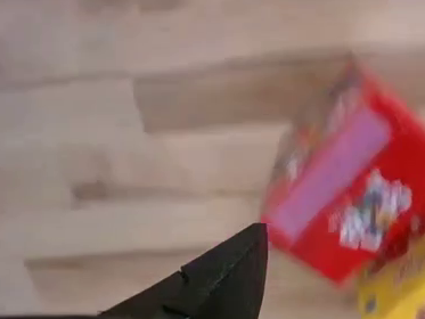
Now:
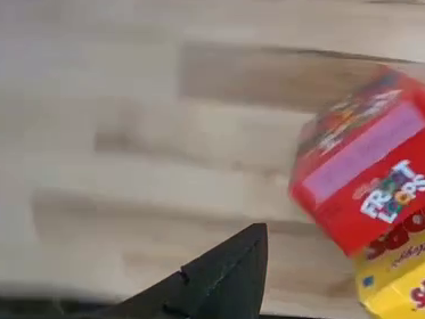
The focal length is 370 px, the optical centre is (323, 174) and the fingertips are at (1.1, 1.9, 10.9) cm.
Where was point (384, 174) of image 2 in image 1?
[358, 195]
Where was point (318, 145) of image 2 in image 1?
[286, 170]
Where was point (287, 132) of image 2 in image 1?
[264, 149]
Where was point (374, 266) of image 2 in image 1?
[376, 282]
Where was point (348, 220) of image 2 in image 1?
[329, 251]
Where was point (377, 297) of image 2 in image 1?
out of view
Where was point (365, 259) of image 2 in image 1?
[365, 273]
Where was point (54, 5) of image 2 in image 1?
[1, 66]
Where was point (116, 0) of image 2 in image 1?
[58, 49]
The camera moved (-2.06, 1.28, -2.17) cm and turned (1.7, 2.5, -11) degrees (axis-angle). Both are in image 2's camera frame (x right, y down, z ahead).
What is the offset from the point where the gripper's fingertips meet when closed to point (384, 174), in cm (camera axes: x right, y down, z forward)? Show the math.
In image 1: (358, 195)
Lens distortion: small
Without the rotation = (358, 195) rotated by (-1.7, -2.5, 11) degrees = (336, 211)
Disparity in x = 336 − 384 = -48 px
Pixels from centre = 336 − 323 = 13 px
Depth = (focal length × move right − pixels from centre × move ahead) ÷ disparity = (370 × (-2.06) − 13 × (-2.17)) ÷ (-48) = (-762.2 − (-28.21)) ÷ (-48) = -733.99 ÷ (-48) = 15.3 cm
Right of the camera = (x − centre x) × depth ÷ focal length = (384 − 323) × 15.3 ÷ 370 = 2.5 cm
Down from the camera = (y − centre y) × depth ÷ focal length = (174 − 174) × 15.3 ÷ 370 = 0.0 cm
From the fingertips = (right, down, depth) − fingertips = (2.5, 0.0, 15.3) − (1.1, 1.9, 10.9) = (1.4, -1.9, 4.4) cm
Is that point where the fingertips would close? no
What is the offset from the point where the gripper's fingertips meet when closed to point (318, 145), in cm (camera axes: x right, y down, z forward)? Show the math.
In image 1: (286, 170)
Lens distortion: small
Without the rotation = (286, 170) rotated by (-1.7, -2.5, 11) degrees = (270, 172)
Disparity in x = 270 − 318 = -48 px
Pixels from centre = 270 − 323 = -53 px
Depth = (focal length × move right − pixels from centre × move ahead) ÷ disparity = (370 × (-2.06) − (-53) × (-2.17)) ÷ (-48) = (-762.2 − 115.01) ÷ (-48) = -877.21 ÷ (-48) = 18.3 cm
Right of the camera = (x − centre x) × depth ÷ focal length = (318 − 323) × 18.3 ÷ 370 = -0.2 cm
Down from the camera = (y − centre y) × depth ÷ focal length = (145 − 174) × 18.3 ÷ 370 = -1.4 cm
From the fingertips = (right, down, depth) − fingertips = (-0.2, -1.4, 18.3) − (1.1, 1.9, 10.9) = (-1.3, -3.3, 7.4) cm
Is that point where the fingertips would close? no
